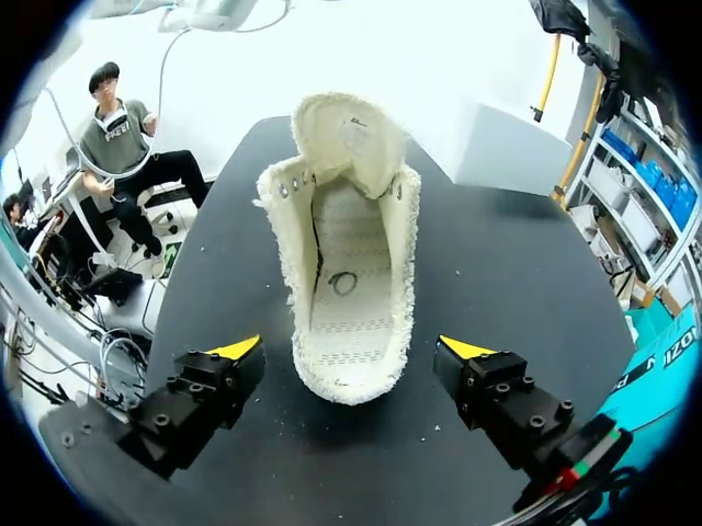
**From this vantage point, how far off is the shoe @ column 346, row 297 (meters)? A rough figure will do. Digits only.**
0.18

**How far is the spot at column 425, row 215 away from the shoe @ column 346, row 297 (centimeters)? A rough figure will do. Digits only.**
16

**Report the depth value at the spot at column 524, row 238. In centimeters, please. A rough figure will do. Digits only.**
26

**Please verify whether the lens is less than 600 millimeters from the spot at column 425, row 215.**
Yes.

